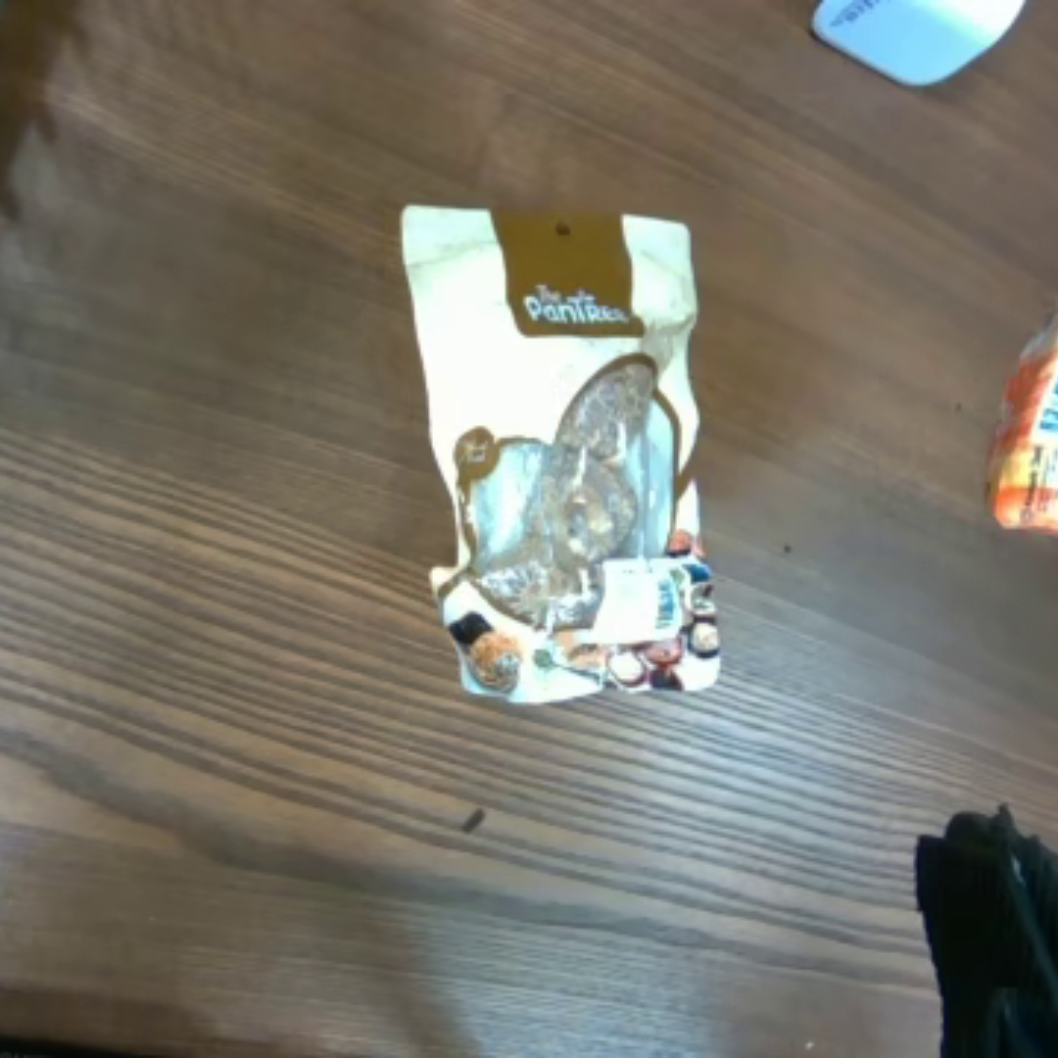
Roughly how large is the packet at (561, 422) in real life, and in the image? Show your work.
Physical size ≈ 22.0 cm
Edges: (545, 217), (583, 694)
Size in pixels = sqrt((583 - 545)^2 + (694 - 217)^2) = 479 px
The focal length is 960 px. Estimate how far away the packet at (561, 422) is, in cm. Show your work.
Depth = focal length * physical size / size in pixels = 960 * 22.0 / 479 = 44.1 cm
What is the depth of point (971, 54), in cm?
48.8
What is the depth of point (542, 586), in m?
0.423
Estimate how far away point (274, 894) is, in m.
0.415
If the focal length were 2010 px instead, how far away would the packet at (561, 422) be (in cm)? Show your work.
Depth = focal length * physical size / size in pixels = 2010 * 22.0 / 479 = 92.3 cm
